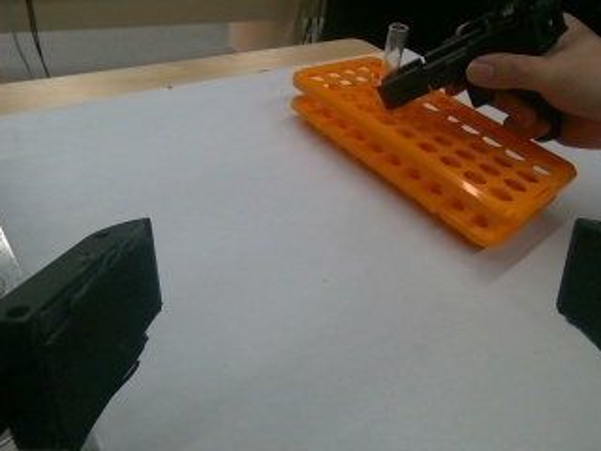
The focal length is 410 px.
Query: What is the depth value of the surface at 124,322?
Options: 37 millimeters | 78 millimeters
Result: 78 millimeters
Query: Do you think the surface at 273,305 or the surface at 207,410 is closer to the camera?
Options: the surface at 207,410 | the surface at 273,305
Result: the surface at 207,410
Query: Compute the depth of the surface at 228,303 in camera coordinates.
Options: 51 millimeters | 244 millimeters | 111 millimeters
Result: 244 millimeters
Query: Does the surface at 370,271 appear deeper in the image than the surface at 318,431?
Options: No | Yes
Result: Yes
